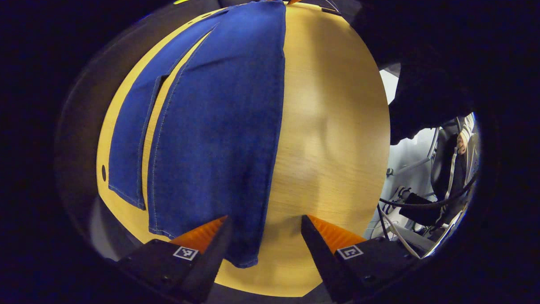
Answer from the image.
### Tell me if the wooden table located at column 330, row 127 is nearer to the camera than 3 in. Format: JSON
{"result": false}

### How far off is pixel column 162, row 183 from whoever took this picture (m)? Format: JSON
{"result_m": 0.126}

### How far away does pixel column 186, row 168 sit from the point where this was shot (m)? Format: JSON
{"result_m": 0.129}

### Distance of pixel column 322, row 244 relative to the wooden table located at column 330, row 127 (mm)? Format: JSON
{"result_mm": 120}

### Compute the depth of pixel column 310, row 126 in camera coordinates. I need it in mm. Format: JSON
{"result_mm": 134}

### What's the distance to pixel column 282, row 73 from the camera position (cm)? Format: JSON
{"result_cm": 13.3}

